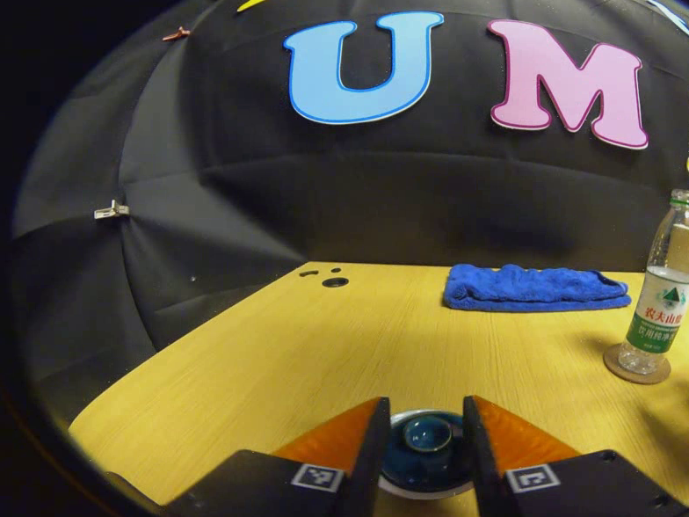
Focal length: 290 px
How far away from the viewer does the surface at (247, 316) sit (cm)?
Seen from the camera, the surface at (247, 316) lies at a depth of 45.5cm.
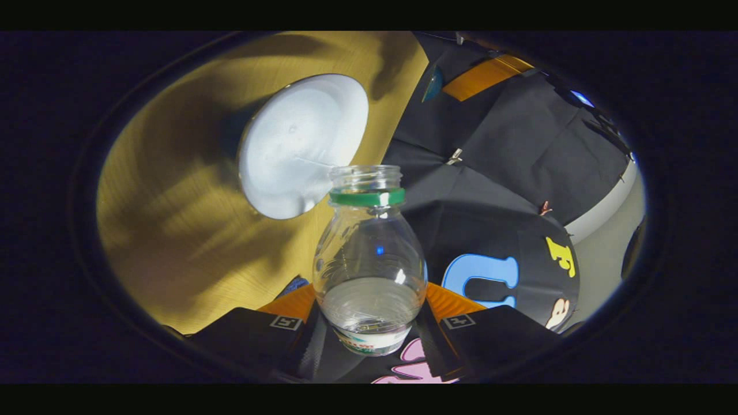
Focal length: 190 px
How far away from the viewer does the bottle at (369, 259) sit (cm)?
Seen from the camera, the bottle at (369, 259) lies at a depth of 8.4cm.
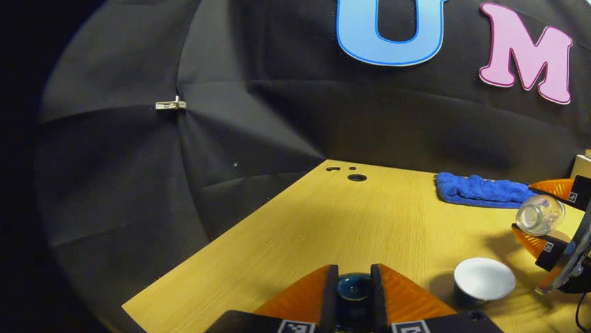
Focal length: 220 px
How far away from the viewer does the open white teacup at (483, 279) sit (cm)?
Seen from the camera, the open white teacup at (483, 279) lies at a depth of 14.0cm.
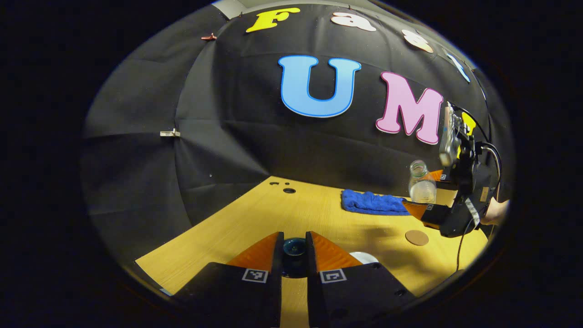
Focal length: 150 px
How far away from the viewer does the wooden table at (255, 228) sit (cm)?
Seen from the camera, the wooden table at (255, 228) lies at a depth of 34.4cm.
